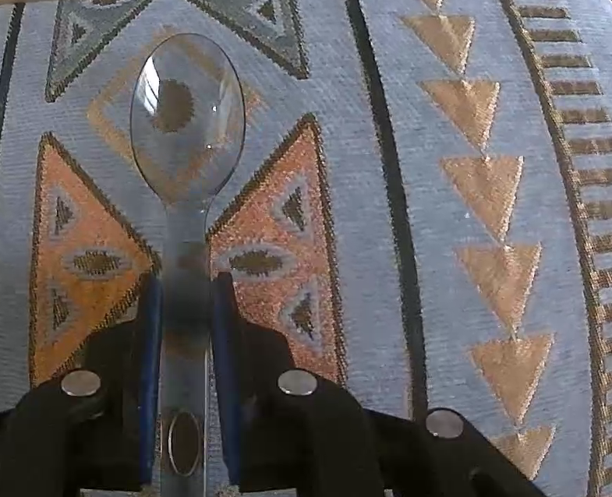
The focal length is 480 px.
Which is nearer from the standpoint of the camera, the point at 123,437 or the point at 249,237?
the point at 123,437

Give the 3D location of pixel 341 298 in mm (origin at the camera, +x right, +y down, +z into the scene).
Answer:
(11, 15, 141)

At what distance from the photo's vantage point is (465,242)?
145 mm

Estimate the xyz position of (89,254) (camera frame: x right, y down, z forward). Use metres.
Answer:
(-0.067, 0.003, 0.141)

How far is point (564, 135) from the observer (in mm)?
153

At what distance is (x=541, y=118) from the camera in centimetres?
15.4

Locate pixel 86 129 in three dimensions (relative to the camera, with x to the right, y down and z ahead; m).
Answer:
(-0.075, -0.040, 0.150)

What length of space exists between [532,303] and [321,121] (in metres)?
0.090

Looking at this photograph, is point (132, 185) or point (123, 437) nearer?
point (123, 437)

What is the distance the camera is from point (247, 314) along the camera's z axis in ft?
0.458

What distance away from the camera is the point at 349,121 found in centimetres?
15.3

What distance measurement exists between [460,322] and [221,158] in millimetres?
88

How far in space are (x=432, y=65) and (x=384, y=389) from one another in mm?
107

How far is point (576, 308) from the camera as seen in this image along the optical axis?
141mm

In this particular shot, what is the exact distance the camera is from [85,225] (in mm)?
143

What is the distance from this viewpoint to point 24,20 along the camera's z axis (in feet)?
0.526

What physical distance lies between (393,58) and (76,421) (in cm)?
14.6

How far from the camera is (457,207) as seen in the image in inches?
5.79

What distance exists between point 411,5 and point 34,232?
158 millimetres

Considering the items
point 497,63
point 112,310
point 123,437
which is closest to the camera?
point 123,437

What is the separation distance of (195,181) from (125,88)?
48mm

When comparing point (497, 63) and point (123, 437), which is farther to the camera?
point (497, 63)

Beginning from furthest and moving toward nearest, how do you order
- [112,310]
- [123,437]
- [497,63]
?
[497,63]
[112,310]
[123,437]
